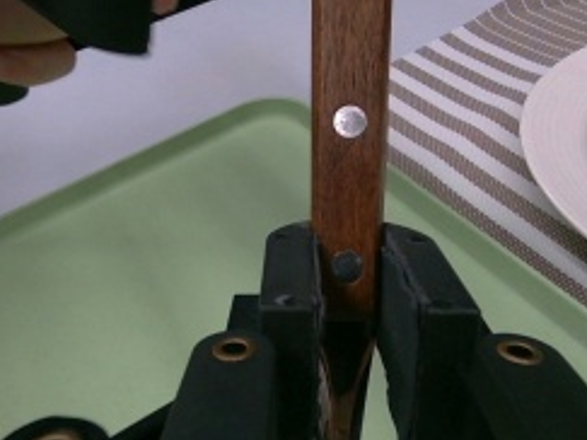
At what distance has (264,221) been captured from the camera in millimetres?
276

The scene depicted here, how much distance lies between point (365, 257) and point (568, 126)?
208 mm

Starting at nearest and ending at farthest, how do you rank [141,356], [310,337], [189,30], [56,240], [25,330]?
[310,337], [141,356], [25,330], [56,240], [189,30]

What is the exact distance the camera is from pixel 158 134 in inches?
14.15

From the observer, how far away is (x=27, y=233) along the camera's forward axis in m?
0.30

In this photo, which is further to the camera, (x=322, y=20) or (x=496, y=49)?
(x=496, y=49)

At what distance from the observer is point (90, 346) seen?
0.24 m

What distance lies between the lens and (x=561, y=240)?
237 millimetres

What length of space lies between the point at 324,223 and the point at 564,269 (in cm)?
18.2

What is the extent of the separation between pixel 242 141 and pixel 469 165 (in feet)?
0.45

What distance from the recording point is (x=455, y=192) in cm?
27.1

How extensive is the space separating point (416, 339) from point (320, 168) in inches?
1.20

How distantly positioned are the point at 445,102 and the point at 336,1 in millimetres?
265

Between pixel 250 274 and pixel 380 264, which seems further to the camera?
pixel 250 274

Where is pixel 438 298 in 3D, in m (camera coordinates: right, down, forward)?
(0.020, 0.011, 0.071)

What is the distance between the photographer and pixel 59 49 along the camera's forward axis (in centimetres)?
20.0

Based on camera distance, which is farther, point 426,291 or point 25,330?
point 25,330

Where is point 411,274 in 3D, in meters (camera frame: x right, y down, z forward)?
(0.018, 0.008, 0.078)

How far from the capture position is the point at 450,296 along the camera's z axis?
0.239 feet

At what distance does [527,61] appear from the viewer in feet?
1.14

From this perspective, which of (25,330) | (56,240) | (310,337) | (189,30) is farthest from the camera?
(189,30)

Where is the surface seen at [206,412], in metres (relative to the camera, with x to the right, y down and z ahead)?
(-0.009, 0.021, 0.056)

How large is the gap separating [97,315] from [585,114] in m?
0.26
